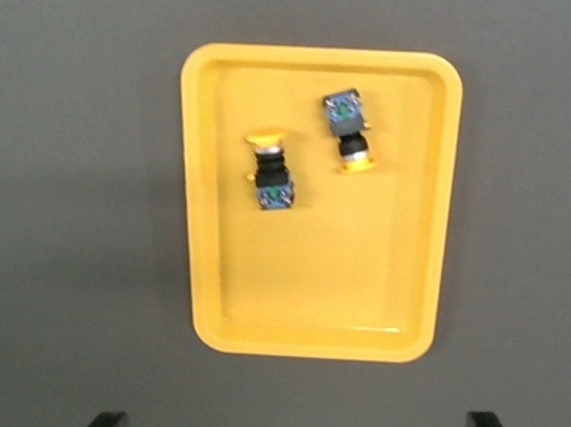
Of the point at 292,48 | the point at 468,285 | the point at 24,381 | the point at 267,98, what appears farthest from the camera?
the point at 24,381

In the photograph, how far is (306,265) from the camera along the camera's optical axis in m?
0.64

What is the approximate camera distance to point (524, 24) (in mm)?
533

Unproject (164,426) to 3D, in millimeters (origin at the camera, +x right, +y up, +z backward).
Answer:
(-153, -273, -733)

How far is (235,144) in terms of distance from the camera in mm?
601

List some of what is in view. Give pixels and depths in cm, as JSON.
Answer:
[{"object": "yellow tray", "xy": [321, 290], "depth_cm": 64.5}]

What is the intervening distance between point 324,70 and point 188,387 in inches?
16.38

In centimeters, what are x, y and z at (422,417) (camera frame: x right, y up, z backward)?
(16.9, -25.2, -68.7)

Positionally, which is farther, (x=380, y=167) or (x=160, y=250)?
(x=160, y=250)

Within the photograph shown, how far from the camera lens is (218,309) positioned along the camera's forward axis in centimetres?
65.7

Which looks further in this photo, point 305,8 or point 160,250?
point 160,250

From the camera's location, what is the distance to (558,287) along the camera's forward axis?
613 mm

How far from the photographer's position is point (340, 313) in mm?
652

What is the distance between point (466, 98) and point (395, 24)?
0.331ft

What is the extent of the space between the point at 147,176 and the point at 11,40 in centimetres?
18.7

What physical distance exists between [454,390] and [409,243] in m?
0.20

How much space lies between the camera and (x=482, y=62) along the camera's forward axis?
54.9cm

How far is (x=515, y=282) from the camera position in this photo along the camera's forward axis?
2.027 ft
